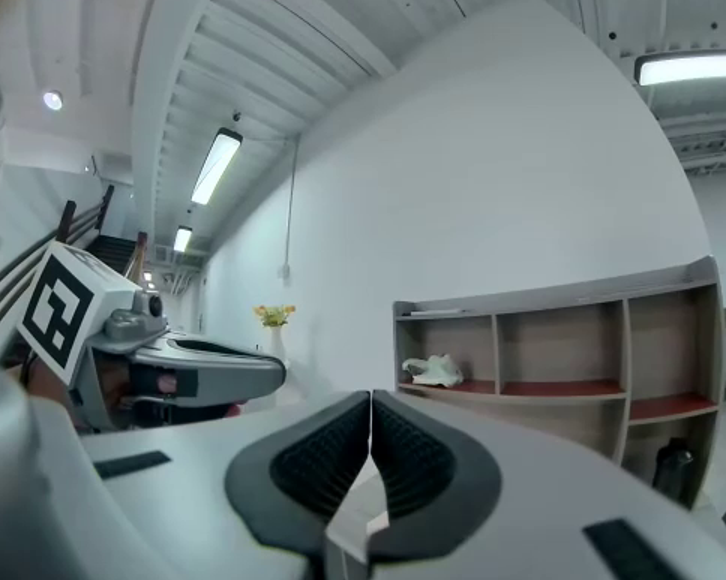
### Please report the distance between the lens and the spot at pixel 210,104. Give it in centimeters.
It's roughly 129.2 centimeters from the lens.

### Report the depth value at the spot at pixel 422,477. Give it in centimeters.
Estimated at 7.0 centimeters.

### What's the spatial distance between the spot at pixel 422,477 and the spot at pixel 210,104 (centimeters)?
It's about 232.1 centimeters.

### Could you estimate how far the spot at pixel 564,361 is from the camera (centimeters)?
Around 47.5 centimeters.

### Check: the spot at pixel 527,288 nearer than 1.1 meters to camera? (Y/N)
Y

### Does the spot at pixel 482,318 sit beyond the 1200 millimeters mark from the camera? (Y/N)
N

